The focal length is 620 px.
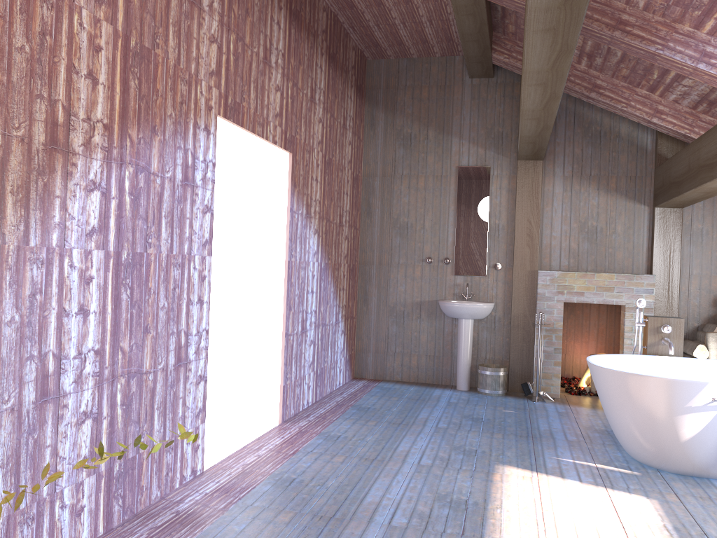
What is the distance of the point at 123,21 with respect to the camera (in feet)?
9.32

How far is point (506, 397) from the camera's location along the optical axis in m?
6.29

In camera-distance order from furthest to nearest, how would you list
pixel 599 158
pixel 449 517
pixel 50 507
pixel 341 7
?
pixel 599 158 → pixel 341 7 → pixel 449 517 → pixel 50 507

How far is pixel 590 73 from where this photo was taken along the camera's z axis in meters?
5.86

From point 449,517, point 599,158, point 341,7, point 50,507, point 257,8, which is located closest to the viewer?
point 50,507

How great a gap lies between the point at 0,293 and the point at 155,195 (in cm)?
105

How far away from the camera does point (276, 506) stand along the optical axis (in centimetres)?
323

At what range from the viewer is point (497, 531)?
3.03 meters

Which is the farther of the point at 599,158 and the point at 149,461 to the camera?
the point at 599,158

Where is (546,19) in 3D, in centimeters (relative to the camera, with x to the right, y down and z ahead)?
(89, -118, 293)

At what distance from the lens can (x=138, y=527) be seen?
2926 millimetres

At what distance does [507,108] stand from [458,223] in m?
1.34

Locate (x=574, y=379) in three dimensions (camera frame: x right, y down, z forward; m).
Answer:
(2.56, 1.31, 7.35)

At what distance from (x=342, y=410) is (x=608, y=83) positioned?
3893 millimetres

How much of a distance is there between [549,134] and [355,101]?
7.41 feet

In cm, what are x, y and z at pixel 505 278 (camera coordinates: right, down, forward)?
(159, 10, 671)

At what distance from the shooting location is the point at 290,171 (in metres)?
4.95

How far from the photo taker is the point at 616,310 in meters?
7.54

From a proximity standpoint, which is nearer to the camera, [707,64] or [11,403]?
[11,403]

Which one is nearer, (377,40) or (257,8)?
(257,8)

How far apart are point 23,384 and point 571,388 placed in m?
5.75

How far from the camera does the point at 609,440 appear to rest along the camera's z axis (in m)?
4.78

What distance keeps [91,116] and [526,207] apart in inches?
192
